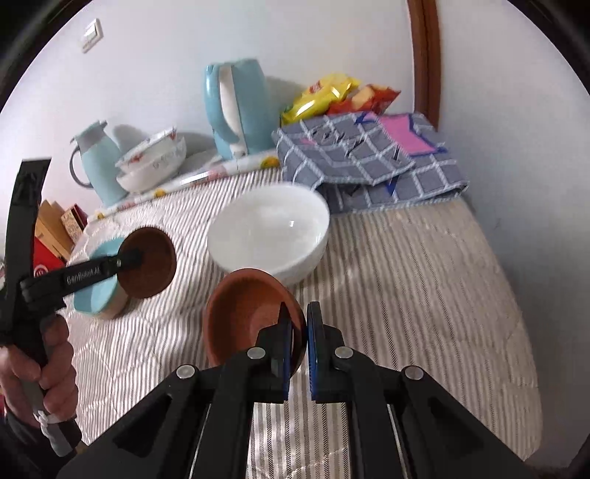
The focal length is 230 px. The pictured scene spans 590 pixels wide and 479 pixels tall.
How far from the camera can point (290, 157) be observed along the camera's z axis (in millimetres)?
289

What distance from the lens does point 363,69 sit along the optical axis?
0.393 m

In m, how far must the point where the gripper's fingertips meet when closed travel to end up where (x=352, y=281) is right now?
0.111

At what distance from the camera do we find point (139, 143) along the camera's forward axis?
0.480 meters

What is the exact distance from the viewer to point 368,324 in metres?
0.196

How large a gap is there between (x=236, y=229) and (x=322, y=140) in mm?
193

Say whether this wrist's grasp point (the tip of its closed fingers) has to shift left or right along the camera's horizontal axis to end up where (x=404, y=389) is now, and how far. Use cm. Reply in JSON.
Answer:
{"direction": "right", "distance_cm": 3.2}

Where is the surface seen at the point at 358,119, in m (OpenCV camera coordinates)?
(0.093, -0.208, 0.305)

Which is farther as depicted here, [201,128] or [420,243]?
[201,128]

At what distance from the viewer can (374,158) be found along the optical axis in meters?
0.297

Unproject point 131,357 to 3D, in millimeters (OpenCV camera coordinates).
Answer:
(-209, 132, 201)

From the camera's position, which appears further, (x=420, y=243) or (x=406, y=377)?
(x=420, y=243)

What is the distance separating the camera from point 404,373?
62 mm

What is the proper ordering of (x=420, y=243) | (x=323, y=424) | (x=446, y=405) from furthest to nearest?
(x=420, y=243), (x=323, y=424), (x=446, y=405)

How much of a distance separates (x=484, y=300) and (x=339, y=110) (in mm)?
382

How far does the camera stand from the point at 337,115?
1.038ft

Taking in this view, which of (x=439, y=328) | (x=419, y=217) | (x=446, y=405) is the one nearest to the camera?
(x=446, y=405)

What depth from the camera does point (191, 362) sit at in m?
0.195

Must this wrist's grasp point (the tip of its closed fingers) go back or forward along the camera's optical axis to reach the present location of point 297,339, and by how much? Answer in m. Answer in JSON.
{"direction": "back", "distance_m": 0.029}

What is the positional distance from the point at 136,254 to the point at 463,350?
33.2 centimetres

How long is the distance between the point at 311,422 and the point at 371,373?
0.135 m

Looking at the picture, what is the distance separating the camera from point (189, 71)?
0.364 m

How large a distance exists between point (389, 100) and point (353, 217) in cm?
27.3

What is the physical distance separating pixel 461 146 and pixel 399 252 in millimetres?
367

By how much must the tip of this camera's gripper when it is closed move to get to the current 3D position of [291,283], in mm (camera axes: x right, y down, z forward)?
(-9, -8, 74)

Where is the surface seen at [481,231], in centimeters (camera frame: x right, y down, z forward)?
(24.4, -2.7, 23.3)

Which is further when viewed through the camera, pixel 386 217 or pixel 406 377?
pixel 386 217
